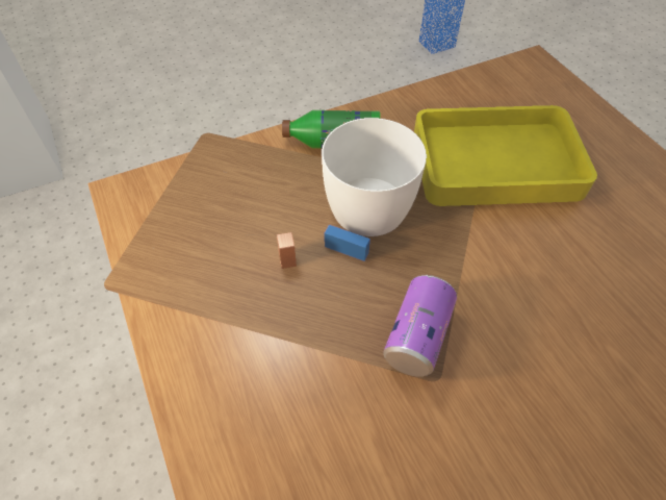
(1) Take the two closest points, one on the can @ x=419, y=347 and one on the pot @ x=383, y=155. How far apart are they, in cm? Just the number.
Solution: 10.3
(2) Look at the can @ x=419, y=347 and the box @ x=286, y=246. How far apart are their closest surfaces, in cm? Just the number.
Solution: 17.0
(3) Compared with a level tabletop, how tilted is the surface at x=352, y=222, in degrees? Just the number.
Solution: 78
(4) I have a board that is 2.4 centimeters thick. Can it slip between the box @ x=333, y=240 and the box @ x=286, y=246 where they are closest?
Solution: yes
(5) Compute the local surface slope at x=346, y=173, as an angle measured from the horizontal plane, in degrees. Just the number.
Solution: 77
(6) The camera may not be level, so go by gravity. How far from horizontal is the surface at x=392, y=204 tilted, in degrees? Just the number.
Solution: 87
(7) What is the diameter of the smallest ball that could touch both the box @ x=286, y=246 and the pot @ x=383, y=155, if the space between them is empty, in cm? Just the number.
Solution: 7.8
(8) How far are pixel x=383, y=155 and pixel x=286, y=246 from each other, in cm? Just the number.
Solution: 23.5
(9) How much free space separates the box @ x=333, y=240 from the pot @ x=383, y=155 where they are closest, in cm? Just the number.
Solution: 1.6
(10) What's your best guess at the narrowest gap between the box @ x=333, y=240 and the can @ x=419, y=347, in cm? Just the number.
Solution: 8.5
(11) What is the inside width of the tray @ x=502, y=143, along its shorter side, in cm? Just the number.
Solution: 17.4
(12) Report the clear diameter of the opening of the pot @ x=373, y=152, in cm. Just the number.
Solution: 14.7
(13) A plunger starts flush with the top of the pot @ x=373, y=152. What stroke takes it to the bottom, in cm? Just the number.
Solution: 11.5
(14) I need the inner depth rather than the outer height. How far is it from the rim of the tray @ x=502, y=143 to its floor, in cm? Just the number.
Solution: 3.6
